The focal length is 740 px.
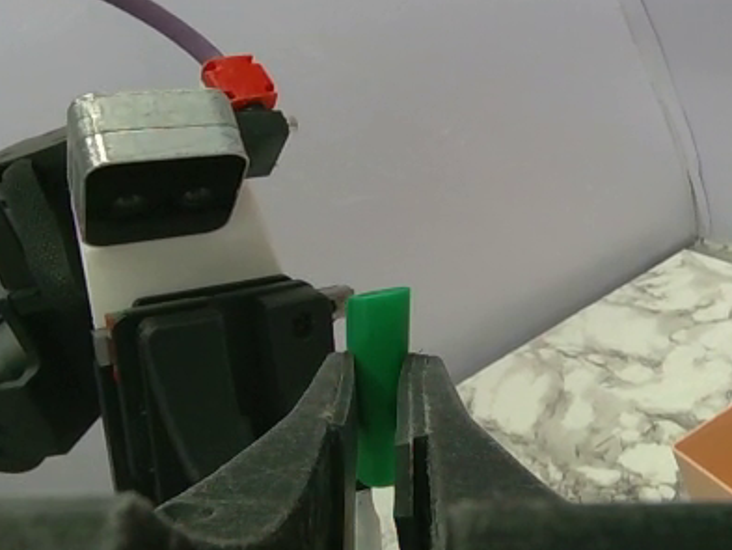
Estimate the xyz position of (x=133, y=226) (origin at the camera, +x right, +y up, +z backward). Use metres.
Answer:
(-0.064, 0.013, -0.206)

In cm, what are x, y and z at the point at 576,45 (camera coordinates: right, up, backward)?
(23.2, 25.2, -79.1)

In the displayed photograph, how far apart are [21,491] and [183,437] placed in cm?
66.8

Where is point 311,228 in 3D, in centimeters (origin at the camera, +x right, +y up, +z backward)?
(-5.5, 4.8, -77.2)

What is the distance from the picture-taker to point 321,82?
738 millimetres

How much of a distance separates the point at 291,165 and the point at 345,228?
87 millimetres

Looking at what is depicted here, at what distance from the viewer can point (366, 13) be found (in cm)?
73.2

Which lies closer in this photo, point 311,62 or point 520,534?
point 520,534

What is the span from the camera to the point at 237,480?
8.5 centimetres

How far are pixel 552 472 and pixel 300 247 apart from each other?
33.9cm

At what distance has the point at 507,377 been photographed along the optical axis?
783 millimetres

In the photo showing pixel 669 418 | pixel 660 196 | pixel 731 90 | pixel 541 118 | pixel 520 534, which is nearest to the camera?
pixel 520 534

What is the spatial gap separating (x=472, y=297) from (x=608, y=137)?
0.24 metres

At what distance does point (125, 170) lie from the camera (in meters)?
0.18

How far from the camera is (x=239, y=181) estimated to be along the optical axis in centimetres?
20.5

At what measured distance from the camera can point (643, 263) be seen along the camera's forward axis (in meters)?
0.88

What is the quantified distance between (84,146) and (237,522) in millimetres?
138

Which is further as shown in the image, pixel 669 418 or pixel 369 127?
pixel 369 127

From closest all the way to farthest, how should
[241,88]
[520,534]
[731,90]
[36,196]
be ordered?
[520,534], [241,88], [36,196], [731,90]

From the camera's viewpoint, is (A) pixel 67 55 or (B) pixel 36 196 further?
(A) pixel 67 55

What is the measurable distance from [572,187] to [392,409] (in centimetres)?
75.4

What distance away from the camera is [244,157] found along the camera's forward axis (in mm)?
195

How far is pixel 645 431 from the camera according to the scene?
60.8cm
